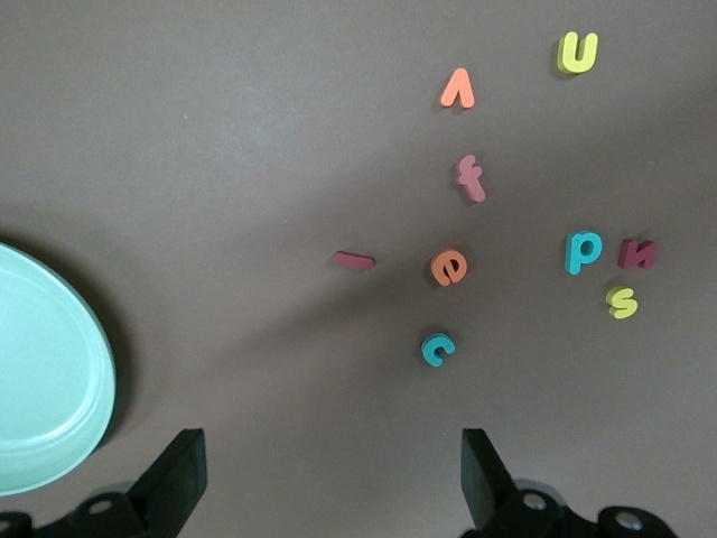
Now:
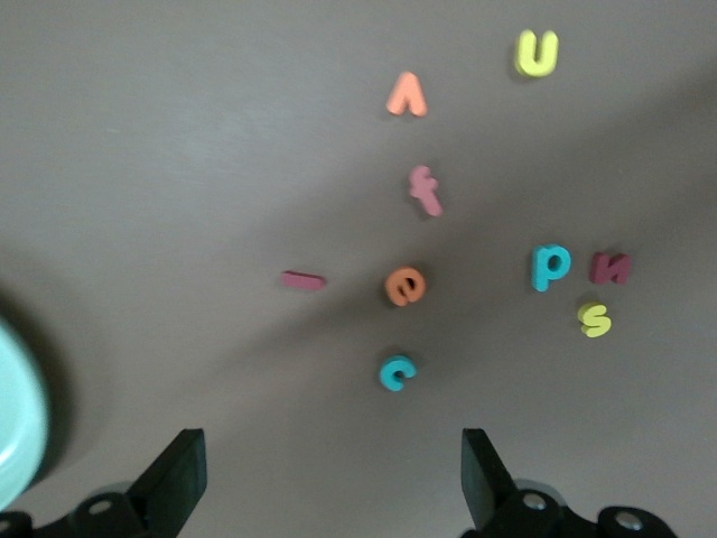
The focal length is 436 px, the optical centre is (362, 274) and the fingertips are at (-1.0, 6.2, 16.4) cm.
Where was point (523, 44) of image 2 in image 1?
[567, 44]
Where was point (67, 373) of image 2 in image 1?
[133, 347]
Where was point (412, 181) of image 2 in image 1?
[460, 169]
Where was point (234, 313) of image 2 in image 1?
[289, 291]
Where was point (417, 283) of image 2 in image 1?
[460, 264]
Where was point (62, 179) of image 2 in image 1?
[136, 162]
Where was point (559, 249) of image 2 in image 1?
[592, 235]
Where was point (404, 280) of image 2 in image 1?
[449, 261]
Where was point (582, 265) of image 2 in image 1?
[612, 250]
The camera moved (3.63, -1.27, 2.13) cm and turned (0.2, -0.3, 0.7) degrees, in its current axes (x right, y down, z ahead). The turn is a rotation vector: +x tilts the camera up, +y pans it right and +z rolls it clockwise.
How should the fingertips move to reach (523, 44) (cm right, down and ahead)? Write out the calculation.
Same point in image 1: (567, 44)
Lens distortion: small
Without the rotation = (567, 44) rotated by (-0.2, 0.3, -0.7) degrees = (567, 43)
Disparity in x = 567 − 523 = 44 px
Pixels from centre = 567 − 362 = 205 px
Depth = (focal length × move right − pixels from centre × move ahead) ÷ disparity = (436 × 3.63 − 205 × 2.13) ÷ 44 = (1582.68 − 436.65) ÷ 44 = 1146.03 ÷ 44 = 26.0 cm
Right of the camera ≈ 9.7 cm
Down from the camera ≈ -13.9 cm
Offset = (right, down, depth) − fingertips = (9.7, -13.9, 26.0) − (-1.0, 6.2, 16.4) = (10.7, -20.1, 9.6) cm
Is that point where the fingertips would close? no
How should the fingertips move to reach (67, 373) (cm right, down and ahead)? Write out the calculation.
Same point in image 1: (133, 347)
Lens distortion: small
Without the rotation = (133, 347) rotated by (-0.2, 0.3, -0.7) degrees = (137, 351)
Disparity in x = 137 − 67 = 70 px
Pixels from centre = 137 − 362 = -225 px
Depth = (focal length × move right − pixels from centre × move ahead) ÷ disparity = (436 × 3.63 − (-225) × 2.13) ÷ 70 = (1582.68 − (-479.25)) ÷ 70 = 2061.93 ÷ 70 = 29.5 cm
Right of the camera ≈ -20.2 cm
Down from the camera ≈ 6.8 cm
Offset = (right, down, depth) − fingertips = (-20.2, 6.8, 29.5) − (-1.0, 6.2, 16.4) = (-19.2, 0.6, 13.1) cm
Is that point where the fingertips would close? no
